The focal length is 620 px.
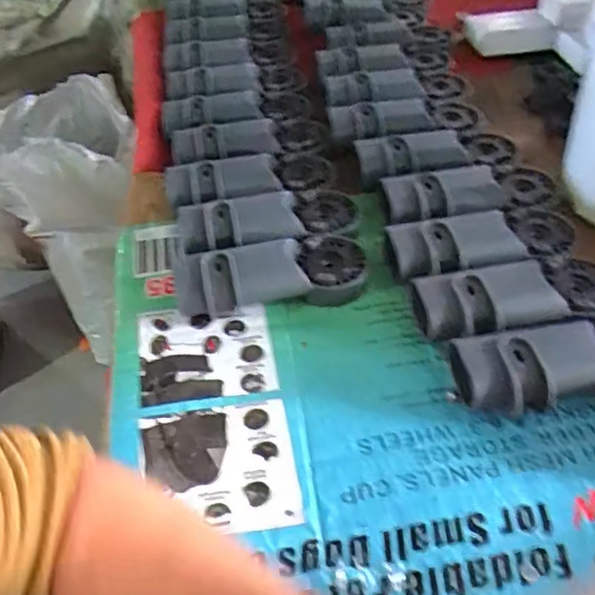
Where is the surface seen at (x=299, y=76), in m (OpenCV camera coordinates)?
(0.003, -0.262, 0.764)

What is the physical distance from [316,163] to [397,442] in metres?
0.321

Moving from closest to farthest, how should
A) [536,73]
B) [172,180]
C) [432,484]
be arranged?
[432,484] → [172,180] → [536,73]

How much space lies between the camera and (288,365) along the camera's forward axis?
1.608ft

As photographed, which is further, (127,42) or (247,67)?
(127,42)

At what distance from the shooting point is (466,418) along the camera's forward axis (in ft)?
1.441

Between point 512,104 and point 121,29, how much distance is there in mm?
671

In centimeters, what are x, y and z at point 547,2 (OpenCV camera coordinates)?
(32.6, -38.2, 85.1)

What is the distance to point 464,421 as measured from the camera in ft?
1.436

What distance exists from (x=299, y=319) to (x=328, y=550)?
19.8 centimetres

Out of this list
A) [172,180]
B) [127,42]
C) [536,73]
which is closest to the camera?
[172,180]

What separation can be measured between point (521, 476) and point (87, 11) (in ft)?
3.400

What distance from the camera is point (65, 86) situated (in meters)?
1.123

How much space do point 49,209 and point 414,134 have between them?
0.738 metres

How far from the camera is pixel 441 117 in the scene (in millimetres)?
692

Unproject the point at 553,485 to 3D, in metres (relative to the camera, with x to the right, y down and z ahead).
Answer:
(0.168, 0.124, 0.405)

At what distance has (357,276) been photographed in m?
0.519

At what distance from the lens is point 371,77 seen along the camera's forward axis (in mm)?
737

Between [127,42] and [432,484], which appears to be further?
[127,42]

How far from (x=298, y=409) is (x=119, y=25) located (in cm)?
87.3

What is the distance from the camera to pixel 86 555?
0.258 meters

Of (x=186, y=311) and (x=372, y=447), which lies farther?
(x=186, y=311)

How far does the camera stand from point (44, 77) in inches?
43.73
